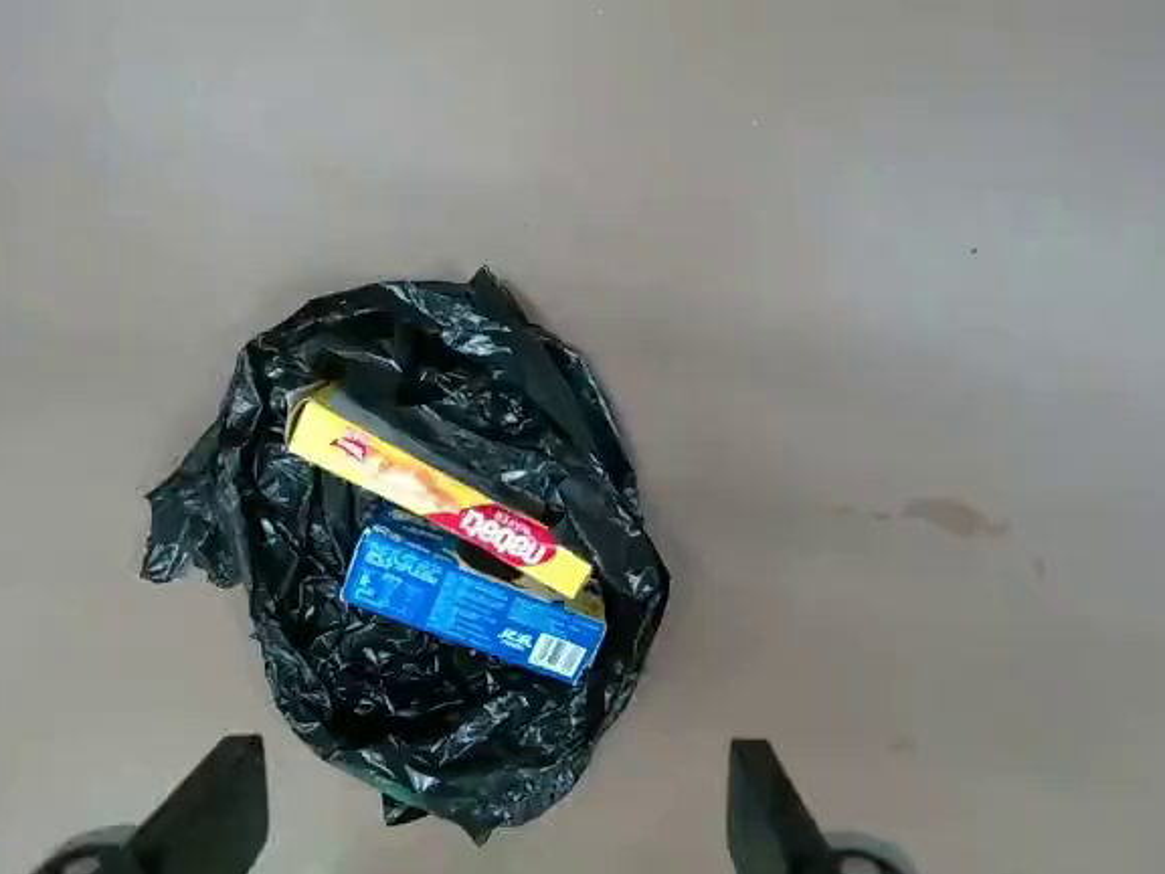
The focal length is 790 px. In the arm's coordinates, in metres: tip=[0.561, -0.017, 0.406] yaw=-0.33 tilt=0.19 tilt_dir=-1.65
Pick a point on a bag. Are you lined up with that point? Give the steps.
Bag: pixel (470, 739)
Spot straight below the gripper: (512, 409)
Error right in the image ≈ -0.036 m
Error up in the image ≈ -0.248 m
Image right, in the arm's axes = (cos(yaw), sin(yaw)) = (cos(-0.33), sin(-0.33)) = (0.946, -0.324)
Image up, in the arm's axes = (-sin(yaw), cos(yaw)) = (0.324, 0.946)
Move = error right * image right + error up * image up = -0.036 * (0.946, -0.324) + (-0.248) * (0.324, 0.946) = (-0.114, -0.223) m
Goal = tip + move = (0.561, -0.017) + (-0.114, -0.223) = (0.447, -0.240) m
Length of the move = sqrt((-0.114)^2 + (-0.223)^2) = 0.250 m
Lined up (within 0.02 m)? 0.250 >= 0.02, so no
